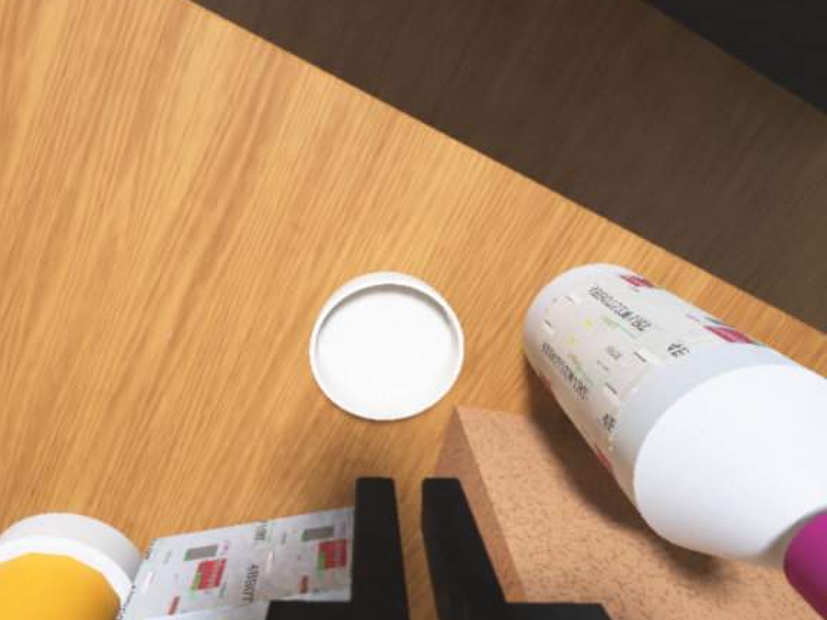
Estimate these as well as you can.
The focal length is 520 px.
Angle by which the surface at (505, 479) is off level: 90 deg
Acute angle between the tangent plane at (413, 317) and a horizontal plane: 0 deg
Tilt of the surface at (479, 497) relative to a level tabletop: 90 deg
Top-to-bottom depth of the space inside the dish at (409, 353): 1.6 cm
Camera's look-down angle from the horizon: 68 deg
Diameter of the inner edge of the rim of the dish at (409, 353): 6.9 cm
